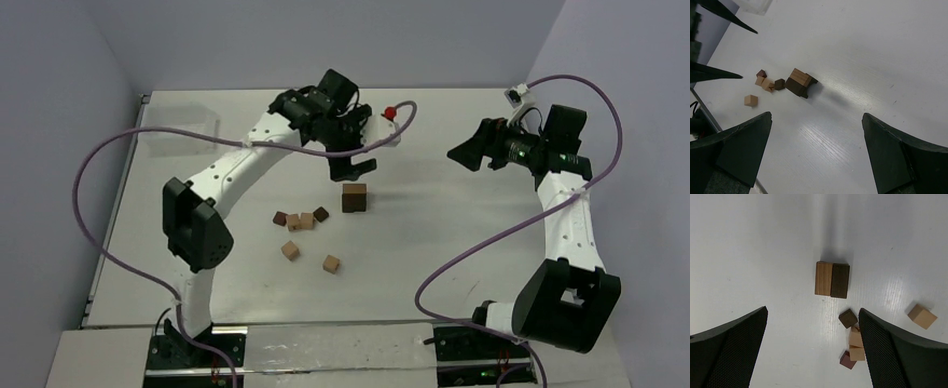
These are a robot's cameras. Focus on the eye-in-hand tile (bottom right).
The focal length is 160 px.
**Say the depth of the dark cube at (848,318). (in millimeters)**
It's 325 millimeters away.

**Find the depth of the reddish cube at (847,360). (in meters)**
0.349 meters from the camera.

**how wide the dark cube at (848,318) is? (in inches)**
It's about 1.3 inches across.

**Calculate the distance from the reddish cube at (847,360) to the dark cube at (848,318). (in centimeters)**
10.0 centimeters or so.

